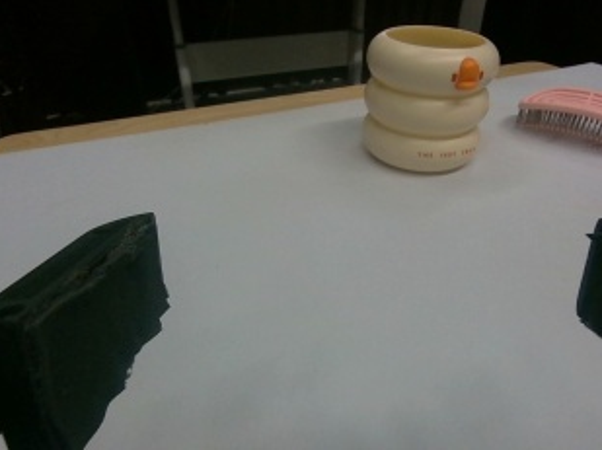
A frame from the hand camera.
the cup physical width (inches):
3.9
